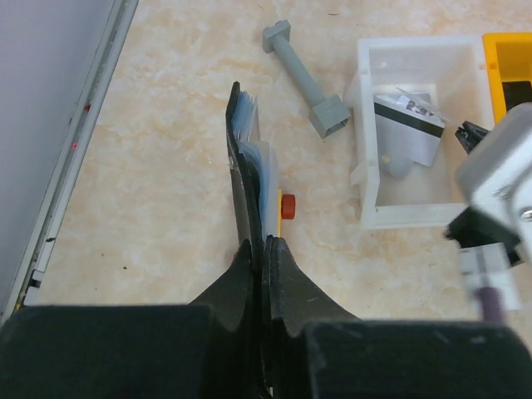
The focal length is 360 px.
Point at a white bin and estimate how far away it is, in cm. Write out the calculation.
Position in the image: (435, 66)
Endpoints: (415, 37), (424, 226)
Apparent span = √((424 − 415)² + (226 − 37)²) = 189 px
Real span ≈ 18.3 cm
Depth = focal length × real span ÷ apparent span = 360 × 18.3 ÷ 189 = 34.9 cm
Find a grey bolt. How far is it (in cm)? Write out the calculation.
Position in the image: (329, 114)
Endpoints: (270, 27), (338, 129)
Apparent span = √((338 − 270)² + (129 − 27)²) = 123 px
Real span ≈ 13.8 cm
Depth = focal length × real span ÷ apparent span = 360 × 13.8 ÷ 123 = 40.4 cm
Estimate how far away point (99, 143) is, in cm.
41.4
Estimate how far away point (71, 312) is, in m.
0.035
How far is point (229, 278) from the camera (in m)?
0.104
